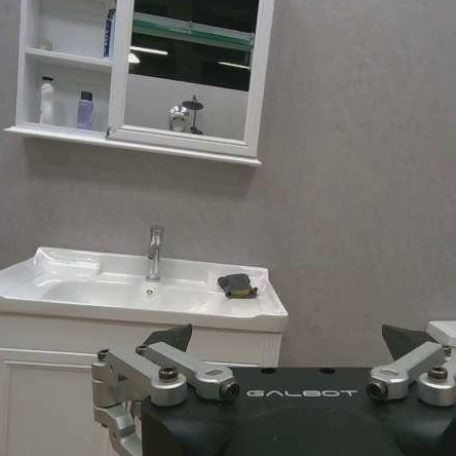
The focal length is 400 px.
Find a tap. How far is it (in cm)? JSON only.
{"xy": [153, 255], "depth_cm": 128.7}
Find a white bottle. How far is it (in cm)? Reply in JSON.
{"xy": [45, 88], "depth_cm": 117.9}
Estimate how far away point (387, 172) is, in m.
1.42
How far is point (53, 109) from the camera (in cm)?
120.4
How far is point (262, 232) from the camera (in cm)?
139.8
